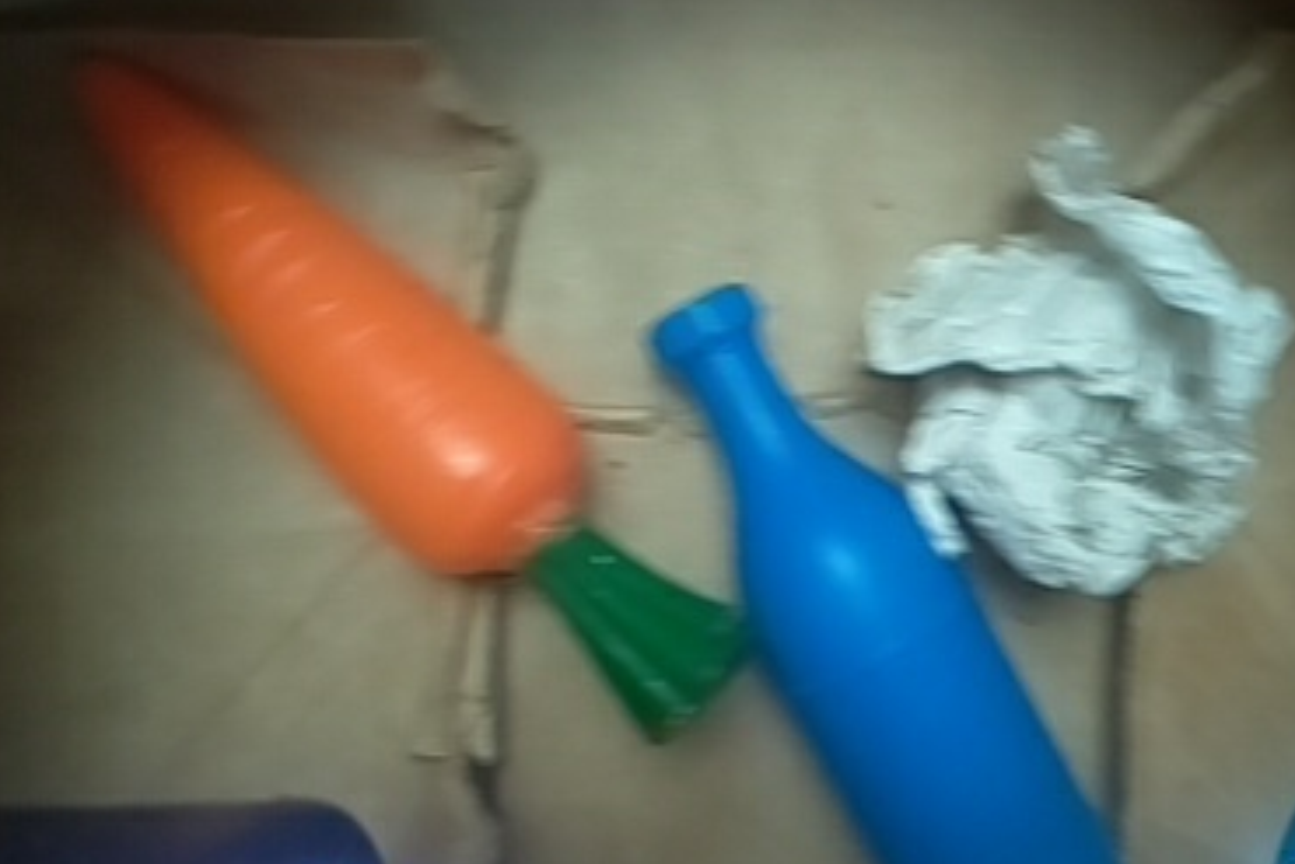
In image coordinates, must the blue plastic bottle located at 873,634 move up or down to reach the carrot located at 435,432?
Up

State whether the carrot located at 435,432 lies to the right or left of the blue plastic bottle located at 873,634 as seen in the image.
Left

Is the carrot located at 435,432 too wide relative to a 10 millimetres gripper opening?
Yes

